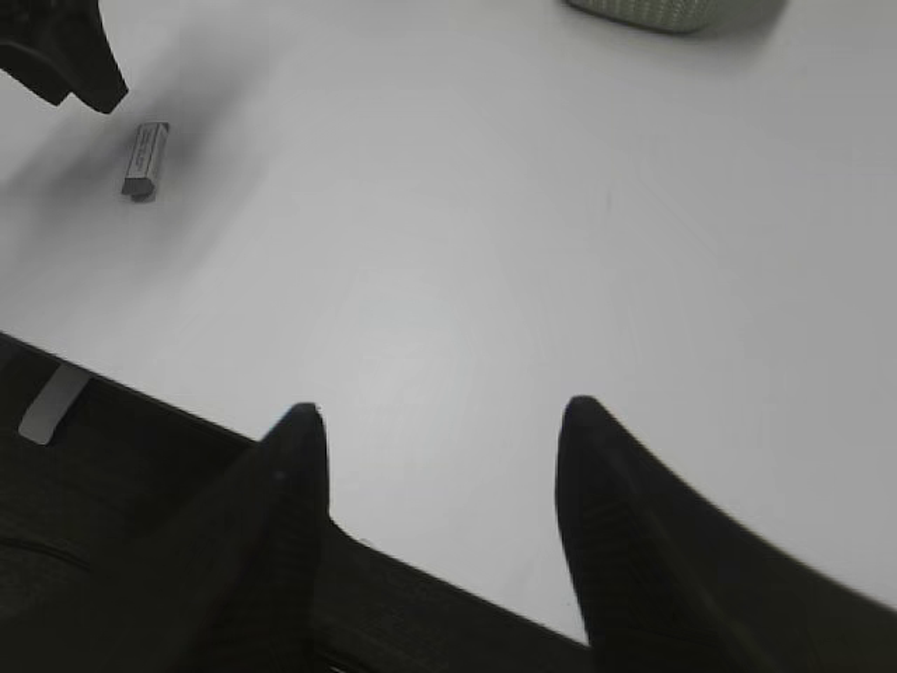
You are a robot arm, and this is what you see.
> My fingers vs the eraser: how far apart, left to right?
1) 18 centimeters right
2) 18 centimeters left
2
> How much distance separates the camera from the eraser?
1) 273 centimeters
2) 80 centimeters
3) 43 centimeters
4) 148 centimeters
3
